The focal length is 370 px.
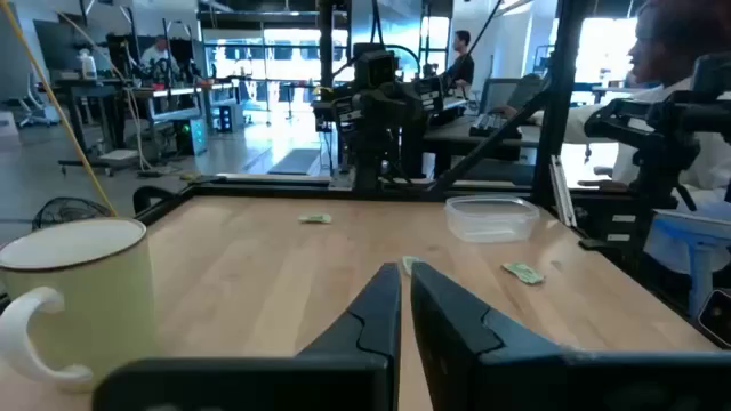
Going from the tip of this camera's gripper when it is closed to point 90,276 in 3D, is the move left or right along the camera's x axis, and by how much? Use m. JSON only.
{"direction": "left", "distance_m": 0.216}

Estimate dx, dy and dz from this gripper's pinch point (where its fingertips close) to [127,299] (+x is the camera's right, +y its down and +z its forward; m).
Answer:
(-0.206, 0.054, 0.189)

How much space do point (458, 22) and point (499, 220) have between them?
4.475 metres

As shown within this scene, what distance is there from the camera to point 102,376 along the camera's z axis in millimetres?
305

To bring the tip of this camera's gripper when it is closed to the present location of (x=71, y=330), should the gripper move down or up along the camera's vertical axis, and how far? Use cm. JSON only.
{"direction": "down", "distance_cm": 7.2}

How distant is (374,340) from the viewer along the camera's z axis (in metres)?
0.063

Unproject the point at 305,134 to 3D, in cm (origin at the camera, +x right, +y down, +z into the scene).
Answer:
(-94.6, -114.1, 557.4)

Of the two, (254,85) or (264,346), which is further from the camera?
(254,85)

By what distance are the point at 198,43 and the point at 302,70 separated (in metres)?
1.445

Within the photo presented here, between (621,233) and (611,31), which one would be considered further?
(611,31)

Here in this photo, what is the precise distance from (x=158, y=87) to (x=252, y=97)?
1.245 meters

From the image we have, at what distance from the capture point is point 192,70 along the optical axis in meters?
4.849

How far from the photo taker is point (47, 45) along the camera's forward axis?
395.8 cm

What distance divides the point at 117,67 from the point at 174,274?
4966 mm

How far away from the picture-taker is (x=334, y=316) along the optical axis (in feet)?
1.353

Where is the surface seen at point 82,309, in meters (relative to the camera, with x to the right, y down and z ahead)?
(-0.215, 0.075, 0.276)

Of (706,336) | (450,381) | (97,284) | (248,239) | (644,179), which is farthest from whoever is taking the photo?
(644,179)

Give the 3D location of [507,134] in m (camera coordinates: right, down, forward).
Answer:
(0.282, -0.153, 0.747)

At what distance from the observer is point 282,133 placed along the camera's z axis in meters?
5.712

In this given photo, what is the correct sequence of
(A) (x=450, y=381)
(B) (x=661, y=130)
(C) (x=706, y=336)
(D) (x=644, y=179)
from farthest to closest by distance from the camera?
(D) (x=644, y=179) > (B) (x=661, y=130) > (C) (x=706, y=336) > (A) (x=450, y=381)

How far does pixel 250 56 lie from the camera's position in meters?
5.106

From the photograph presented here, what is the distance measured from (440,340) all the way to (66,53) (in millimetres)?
5532

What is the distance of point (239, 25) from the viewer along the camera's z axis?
16.545 feet

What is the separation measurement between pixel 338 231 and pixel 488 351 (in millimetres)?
584

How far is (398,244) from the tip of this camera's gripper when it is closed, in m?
0.487

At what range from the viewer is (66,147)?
517.7 centimetres

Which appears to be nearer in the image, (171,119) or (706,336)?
(706,336)
